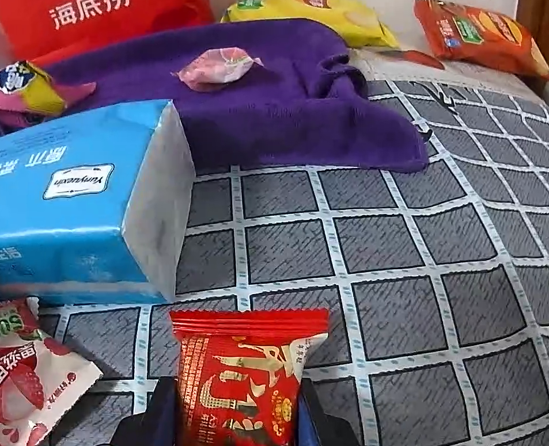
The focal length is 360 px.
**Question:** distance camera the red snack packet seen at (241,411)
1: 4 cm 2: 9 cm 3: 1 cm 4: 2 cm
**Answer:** 2

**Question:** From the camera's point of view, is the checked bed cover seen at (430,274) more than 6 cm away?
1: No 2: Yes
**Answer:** 2

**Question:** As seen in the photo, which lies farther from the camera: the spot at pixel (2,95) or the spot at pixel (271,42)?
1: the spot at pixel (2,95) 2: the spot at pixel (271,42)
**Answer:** 2

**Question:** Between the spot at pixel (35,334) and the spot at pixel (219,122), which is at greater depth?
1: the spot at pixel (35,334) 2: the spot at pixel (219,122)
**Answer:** 2

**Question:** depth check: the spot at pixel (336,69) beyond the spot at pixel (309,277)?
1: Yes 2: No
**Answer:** 1

